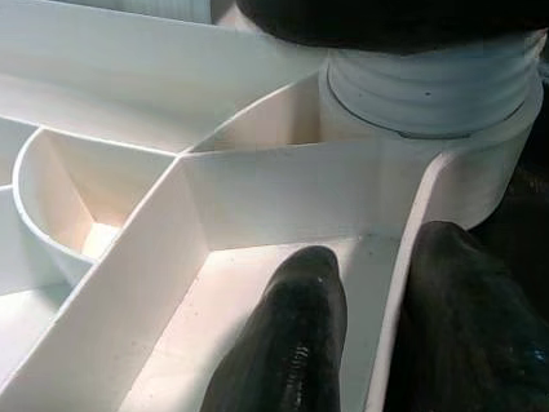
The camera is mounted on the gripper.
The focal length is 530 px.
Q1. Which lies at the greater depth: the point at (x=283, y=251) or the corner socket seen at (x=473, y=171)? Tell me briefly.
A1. I think the point at (x=283, y=251).

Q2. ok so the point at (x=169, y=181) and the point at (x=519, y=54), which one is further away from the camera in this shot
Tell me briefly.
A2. I think the point at (x=169, y=181).

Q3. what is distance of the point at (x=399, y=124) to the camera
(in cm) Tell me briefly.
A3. The camera is 11.0cm from the point at (x=399, y=124).

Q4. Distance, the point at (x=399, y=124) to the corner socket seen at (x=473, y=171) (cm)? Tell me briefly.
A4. Just about 1.9cm.

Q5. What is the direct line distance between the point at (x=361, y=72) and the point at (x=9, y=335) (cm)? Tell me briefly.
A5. 10.6cm

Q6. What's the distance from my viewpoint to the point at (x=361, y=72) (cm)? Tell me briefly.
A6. Somewhere near 10.8cm.

